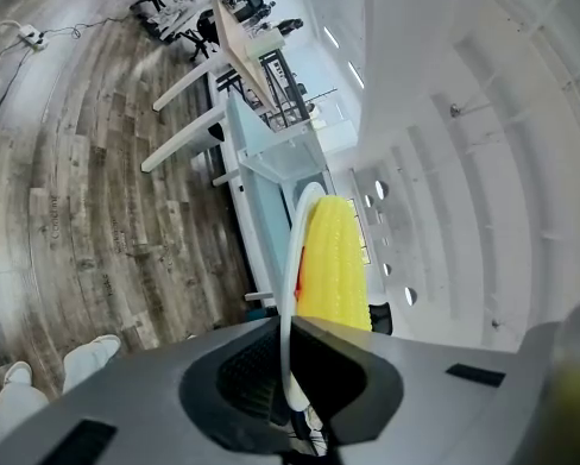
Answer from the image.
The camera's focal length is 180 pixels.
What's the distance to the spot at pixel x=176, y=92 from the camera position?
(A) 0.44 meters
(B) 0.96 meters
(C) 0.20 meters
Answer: (B)
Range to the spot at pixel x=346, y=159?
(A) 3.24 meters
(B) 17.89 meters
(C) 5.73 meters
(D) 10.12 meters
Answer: (C)
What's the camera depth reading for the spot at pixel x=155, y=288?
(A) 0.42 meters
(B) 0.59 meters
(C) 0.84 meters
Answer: (C)
